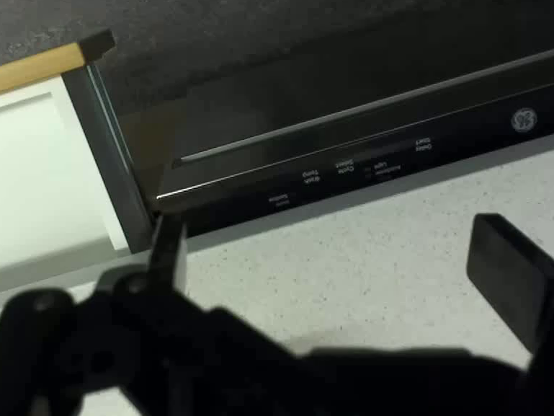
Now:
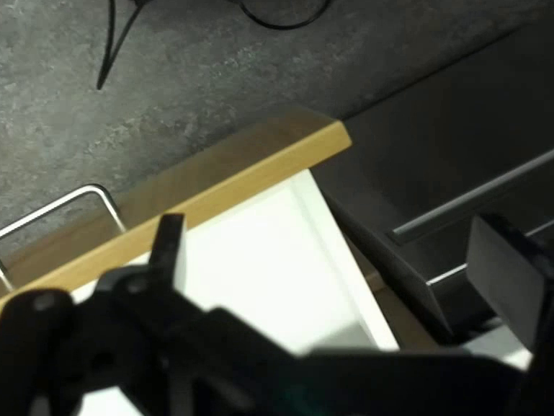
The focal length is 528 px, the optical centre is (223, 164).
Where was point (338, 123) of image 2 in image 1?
[72, 43]
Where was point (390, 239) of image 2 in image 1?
[171, 164]
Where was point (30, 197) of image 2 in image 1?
out of view
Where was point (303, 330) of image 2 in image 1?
[64, 222]
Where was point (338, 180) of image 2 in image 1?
[192, 116]
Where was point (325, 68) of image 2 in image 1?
[249, 16]
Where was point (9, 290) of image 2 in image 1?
out of view
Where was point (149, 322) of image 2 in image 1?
on the gripper
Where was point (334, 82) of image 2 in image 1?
[255, 31]
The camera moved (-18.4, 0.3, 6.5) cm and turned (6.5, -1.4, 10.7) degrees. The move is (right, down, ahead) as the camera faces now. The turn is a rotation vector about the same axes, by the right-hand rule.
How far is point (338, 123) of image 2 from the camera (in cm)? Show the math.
Same point in image 1: (72, 43)
Lens distortion: small
Corrected for the turn = (72, 43) rotated by (-6.5, 1.4, -10.7) degrees = (74, 133)
Parallax in x = 74 - 338 = -264 px
Pixels from centre = 74 - 223 = -149 px
Depth = (focal length * move right - pixels from centre * move ahead) / parallax = (528 * (-18.4) - (-149) * 6.5) / (-264) = (-9715.2 - (-968.5)) / (-264) = -8746.7 / (-264) = 33.1 cm
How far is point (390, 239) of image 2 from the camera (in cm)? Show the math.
Same point in image 1: (171, 164)
Lens distortion: small
Corrected for the turn = (171, 164) rotated by (-6.5, 1.4, -10.7) degrees = (190, 232)
Parallax in x = 190 - 390 = -200 px
Pixels from centre = 190 - 223 = -33 px
Depth = (focal length * move right - pixels from centre * move ahead) / parallax = (528 * (-18.4) - (-33) * 6.5) / (-200) = (-9715.2 - (-214.5)) / (-200) = -9500.7 / (-200) = 47.5 cm
